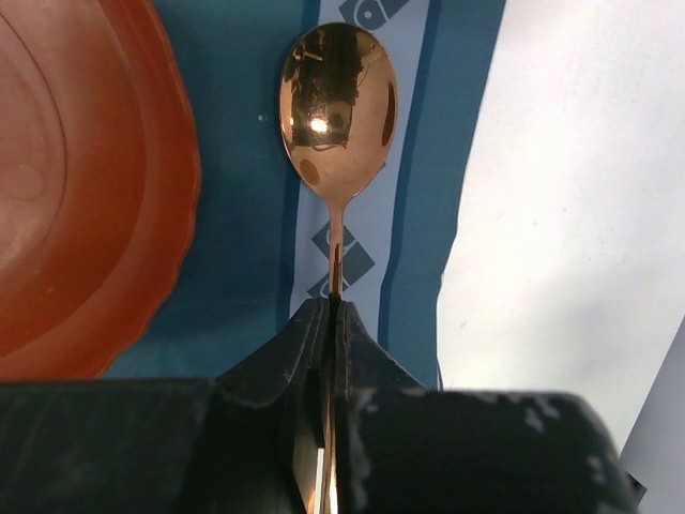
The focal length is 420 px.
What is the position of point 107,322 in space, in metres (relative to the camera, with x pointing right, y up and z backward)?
(-0.077, -0.020, -0.134)

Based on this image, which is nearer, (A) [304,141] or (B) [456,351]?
(A) [304,141]

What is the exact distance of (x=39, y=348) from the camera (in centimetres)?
13.1

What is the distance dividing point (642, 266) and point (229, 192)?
0.32m

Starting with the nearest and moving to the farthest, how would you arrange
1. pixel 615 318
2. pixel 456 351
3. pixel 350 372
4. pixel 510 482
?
1. pixel 510 482
2. pixel 350 372
3. pixel 456 351
4. pixel 615 318

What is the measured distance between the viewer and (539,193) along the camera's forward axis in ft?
0.75

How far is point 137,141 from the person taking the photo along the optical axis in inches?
4.83

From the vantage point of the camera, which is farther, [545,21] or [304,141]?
[545,21]

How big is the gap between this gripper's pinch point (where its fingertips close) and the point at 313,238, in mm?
33

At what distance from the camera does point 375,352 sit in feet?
0.31

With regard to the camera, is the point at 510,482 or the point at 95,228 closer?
the point at 510,482

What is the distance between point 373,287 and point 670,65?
0.22 m

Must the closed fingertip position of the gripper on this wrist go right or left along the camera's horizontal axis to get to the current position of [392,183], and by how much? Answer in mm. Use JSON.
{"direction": "right", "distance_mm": 24}

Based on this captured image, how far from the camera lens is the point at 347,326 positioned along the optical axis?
0.11 m

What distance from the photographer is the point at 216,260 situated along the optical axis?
0.15 m

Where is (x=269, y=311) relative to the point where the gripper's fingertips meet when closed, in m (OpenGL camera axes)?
(-0.027, -0.004, -0.021)

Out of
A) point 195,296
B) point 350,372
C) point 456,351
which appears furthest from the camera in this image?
point 456,351

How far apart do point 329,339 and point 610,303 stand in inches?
11.29

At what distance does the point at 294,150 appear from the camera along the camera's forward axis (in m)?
0.14

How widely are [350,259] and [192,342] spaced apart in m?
0.07

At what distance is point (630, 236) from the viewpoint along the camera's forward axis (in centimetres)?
29.3

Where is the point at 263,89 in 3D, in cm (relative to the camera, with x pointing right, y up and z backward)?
(-2.8, 5.8, -14.0)

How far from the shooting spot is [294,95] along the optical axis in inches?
5.40

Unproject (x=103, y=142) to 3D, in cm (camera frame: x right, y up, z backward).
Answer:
(-7.1, 3.4, -12.0)

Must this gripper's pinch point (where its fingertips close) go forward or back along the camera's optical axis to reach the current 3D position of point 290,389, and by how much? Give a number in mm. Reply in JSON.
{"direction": "back", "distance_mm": 78}

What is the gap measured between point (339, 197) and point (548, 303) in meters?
0.19
